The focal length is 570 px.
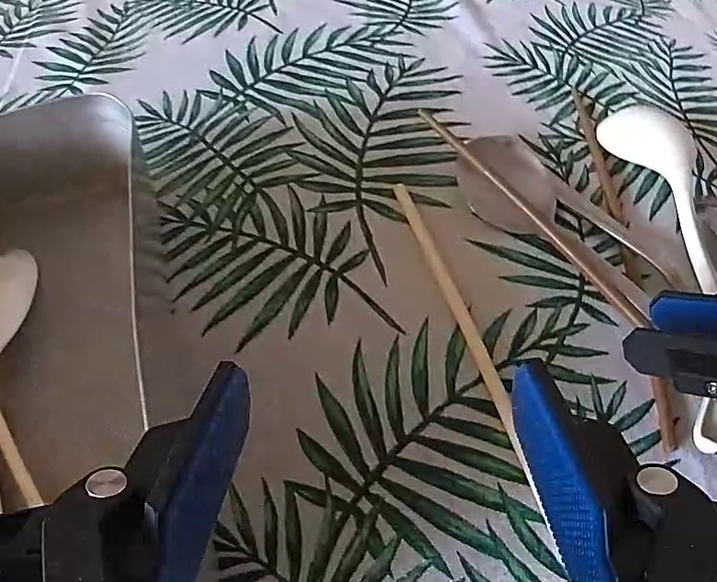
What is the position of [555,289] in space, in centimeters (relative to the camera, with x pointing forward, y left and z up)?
(21.8, -7.9, 0.0)

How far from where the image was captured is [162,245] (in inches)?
8.73

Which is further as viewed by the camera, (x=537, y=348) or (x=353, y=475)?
(x=537, y=348)

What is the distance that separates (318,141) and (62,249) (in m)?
0.128

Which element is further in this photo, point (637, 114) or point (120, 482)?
point (637, 114)

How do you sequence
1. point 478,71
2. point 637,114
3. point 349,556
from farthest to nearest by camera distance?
1. point 478,71
2. point 637,114
3. point 349,556

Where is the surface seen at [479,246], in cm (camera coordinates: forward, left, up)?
(22.9, -5.0, 1.8)

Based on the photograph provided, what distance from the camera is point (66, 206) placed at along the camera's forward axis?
0.757ft

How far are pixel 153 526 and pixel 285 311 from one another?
139mm

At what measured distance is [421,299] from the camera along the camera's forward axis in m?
0.214

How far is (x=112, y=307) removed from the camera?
0.206 meters

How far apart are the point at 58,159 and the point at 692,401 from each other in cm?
27.9

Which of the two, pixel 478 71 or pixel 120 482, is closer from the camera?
pixel 120 482

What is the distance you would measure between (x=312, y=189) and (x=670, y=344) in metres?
0.158

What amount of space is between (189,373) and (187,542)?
120 mm

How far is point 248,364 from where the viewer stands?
19.8 centimetres

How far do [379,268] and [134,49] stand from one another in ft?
0.707

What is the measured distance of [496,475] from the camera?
17.8 centimetres

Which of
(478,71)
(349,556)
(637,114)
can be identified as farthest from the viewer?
(478,71)

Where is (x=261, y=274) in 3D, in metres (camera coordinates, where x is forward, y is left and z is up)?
(0.219, 0.038, 0.006)

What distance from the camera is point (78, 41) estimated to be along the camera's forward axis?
1.002 feet

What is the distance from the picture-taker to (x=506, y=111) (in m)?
0.275

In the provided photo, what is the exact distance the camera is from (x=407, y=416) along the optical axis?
0.622 ft
